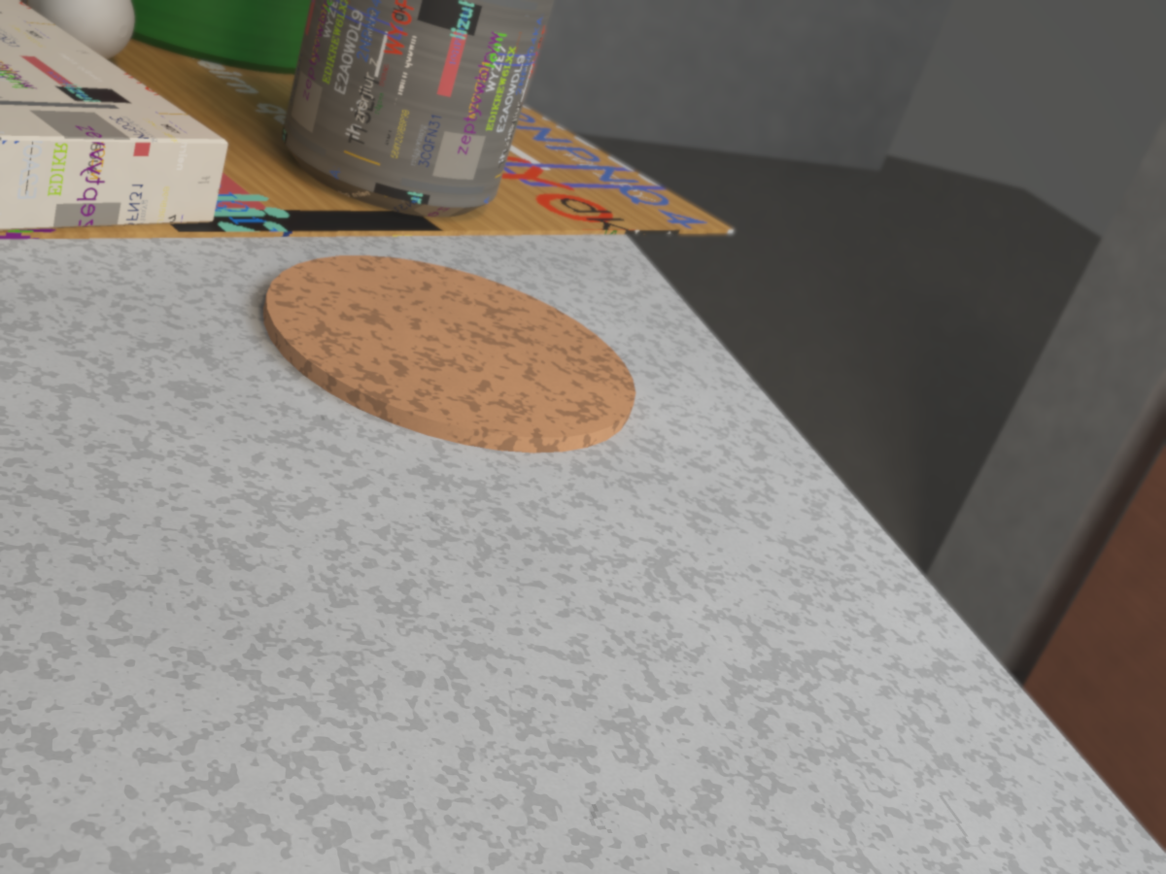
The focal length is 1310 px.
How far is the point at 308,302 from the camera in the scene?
12.40 inches

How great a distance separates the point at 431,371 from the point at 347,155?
112mm

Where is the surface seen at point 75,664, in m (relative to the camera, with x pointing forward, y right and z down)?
(0.190, -0.074, 0.033)

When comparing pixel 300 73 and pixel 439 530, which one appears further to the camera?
pixel 300 73

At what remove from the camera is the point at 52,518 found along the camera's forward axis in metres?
0.218

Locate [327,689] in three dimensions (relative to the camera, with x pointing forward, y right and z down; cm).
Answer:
(20.2, -4.0, 3.9)

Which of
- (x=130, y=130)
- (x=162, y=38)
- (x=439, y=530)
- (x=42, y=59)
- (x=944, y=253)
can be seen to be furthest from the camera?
(x=944, y=253)

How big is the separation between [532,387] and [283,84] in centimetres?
22.8

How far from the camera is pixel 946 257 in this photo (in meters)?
4.631

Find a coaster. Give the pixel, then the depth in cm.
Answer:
(448, 353), 31.4 cm

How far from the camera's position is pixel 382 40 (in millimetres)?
370

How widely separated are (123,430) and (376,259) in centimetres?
11.9

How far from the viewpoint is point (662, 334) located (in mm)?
383

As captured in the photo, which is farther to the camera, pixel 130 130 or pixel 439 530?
pixel 130 130

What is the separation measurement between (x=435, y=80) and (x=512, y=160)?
0.115m

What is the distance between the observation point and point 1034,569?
6.939 feet

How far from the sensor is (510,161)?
0.486 metres

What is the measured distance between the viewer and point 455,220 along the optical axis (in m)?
0.408
